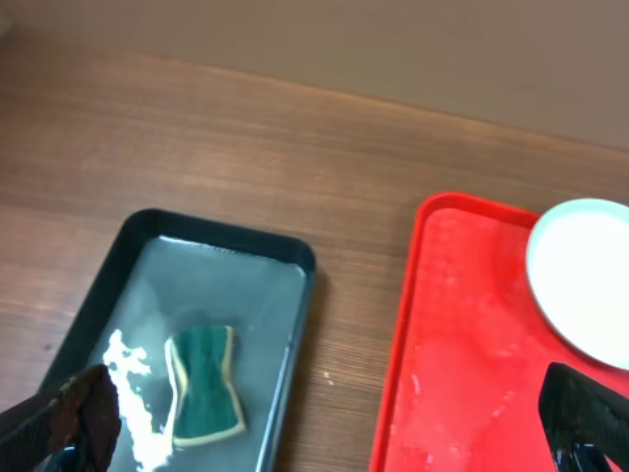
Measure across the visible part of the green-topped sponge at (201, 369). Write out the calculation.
Actual size ~ 8.8 cm
Edge pixels: (196, 328), (210, 440)
Apparent size = sqrt((210 - 196)**2 + (440 - 328)**2) = 113 px
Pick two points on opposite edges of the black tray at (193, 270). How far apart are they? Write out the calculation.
Actual size ~ 18.5 cm
Edge pixels: (72, 325), (291, 374)
Apparent size = sqrt((291 - 72)**2 + (374 - 325)**2) = 224 px
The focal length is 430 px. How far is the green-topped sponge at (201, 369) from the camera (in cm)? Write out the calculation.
Depth = focal length * actual size / apparent size = 430 * 8.8 / 113 = 33.5 cm
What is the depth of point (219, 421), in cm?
32.9
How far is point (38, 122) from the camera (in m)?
0.498
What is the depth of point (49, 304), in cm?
38.9
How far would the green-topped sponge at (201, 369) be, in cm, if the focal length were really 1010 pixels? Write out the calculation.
Depth = focal length * actual size / apparent size = 1010 * 8.8 / 113 = 78.7 cm
